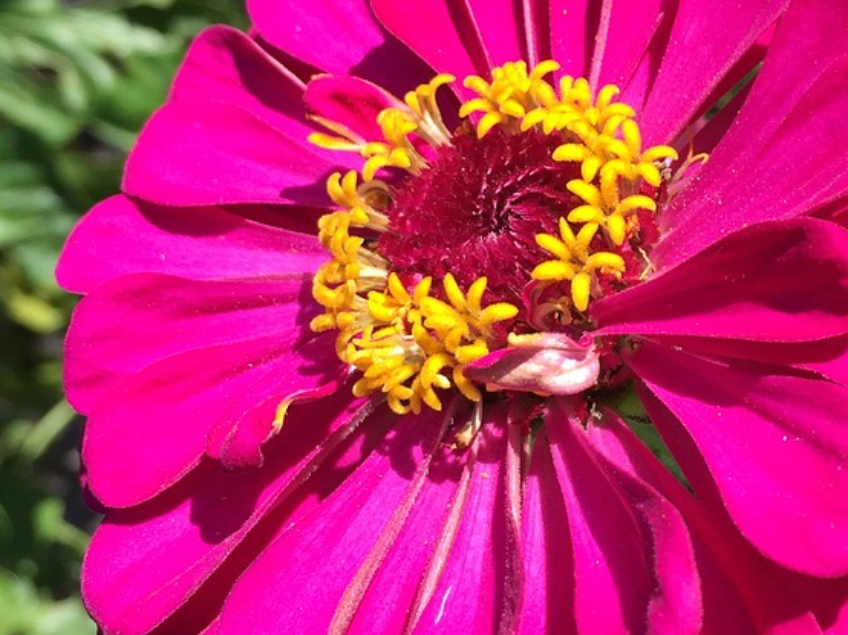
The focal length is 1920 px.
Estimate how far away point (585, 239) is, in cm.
16.4
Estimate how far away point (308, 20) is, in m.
0.179
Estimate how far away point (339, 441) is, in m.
0.166
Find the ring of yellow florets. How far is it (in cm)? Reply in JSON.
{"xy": [452, 312], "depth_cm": 16.3}
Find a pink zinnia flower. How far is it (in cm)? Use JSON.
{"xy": [554, 308], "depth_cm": 16.7}
